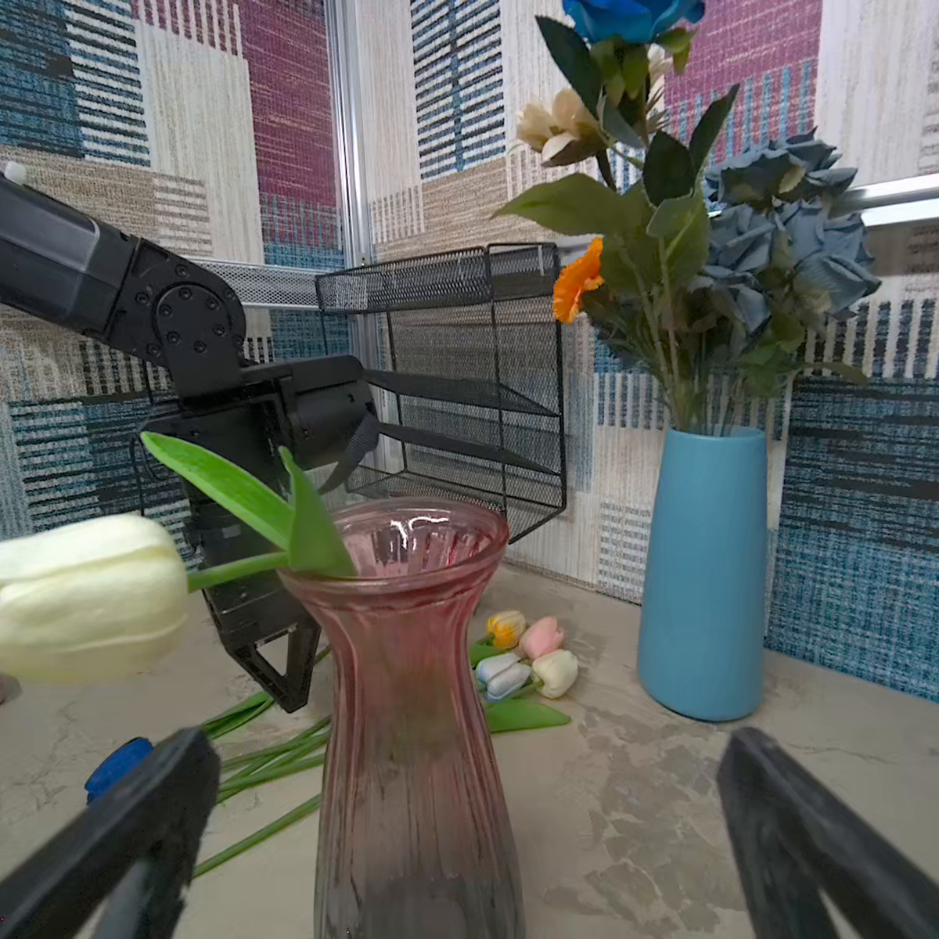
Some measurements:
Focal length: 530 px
Query: Tell me the along-axis distance from the gripper's tips to the cream tulip at (77, 591). (Unit: inches) Round it. Spell it out.
Result: One inch.
Query: what in-plane offset gets the end effector aligned with the pink vase at (415, 872) in the wrist cam view
(Unit: inches) Round it. Spell it out.
Result: One inch to the left, six inches down.
Query: What's the horizontal offset of the blue vase at (707, 542) from the tool tip in this view (inches)? Round it. Spell it out.
Result: Seven inches to the right.
Query: Gripper needs to face the stem at (269, 829). What's the shift across and up/down (inches)? Round it. Spell it out.
Result: Five inches to the left, eleven inches down.
